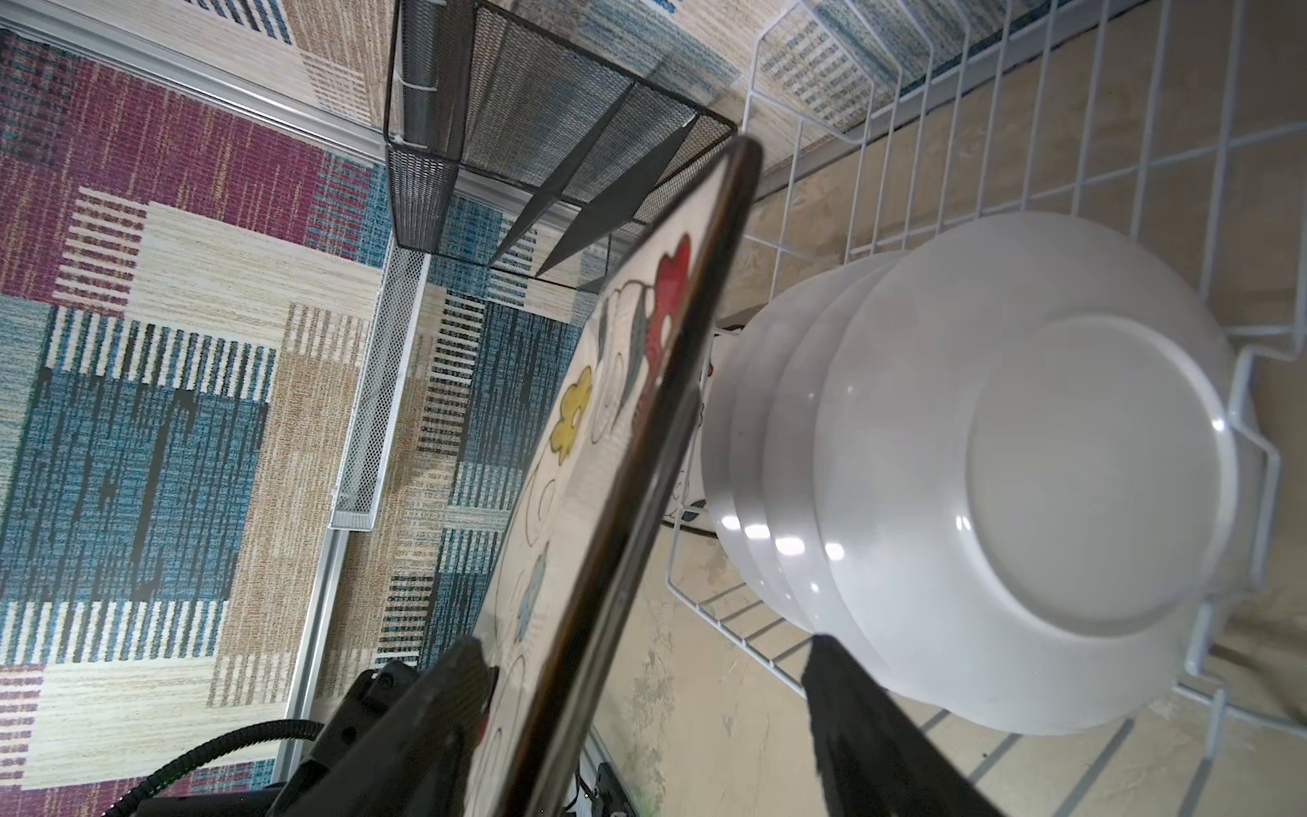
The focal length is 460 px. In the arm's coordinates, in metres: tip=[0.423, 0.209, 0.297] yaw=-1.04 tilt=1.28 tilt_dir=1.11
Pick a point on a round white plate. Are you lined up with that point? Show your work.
Round white plate: pixel (773, 335)
Where the gripper would land if it went straight down: (1027, 654)
Error right in the picture ≈ -0.039 m
Error up in the picture ≈ 0.131 m
Picture right, in the arm's axes = (cos(yaw), sin(yaw)) = (cos(-1.04), sin(-1.04)) = (0.506, -0.862)
Picture up, in the arm's axes = (-sin(yaw), cos(yaw)) = (0.862, 0.506)
Move = error right * picture right + error up * picture up = -0.039 * (0.506, -0.862) + 0.131 * (0.862, 0.506) = (0.093, 0.100) m
New position = tip + move = (0.423, 0.209) + (0.093, 0.100) = (0.516, 0.309) m
Distance to move = sqrt(0.093^2 + 0.100^2) = 0.137 m
Lined up (within 0.02 m)? 0.137 >= 0.02, so no
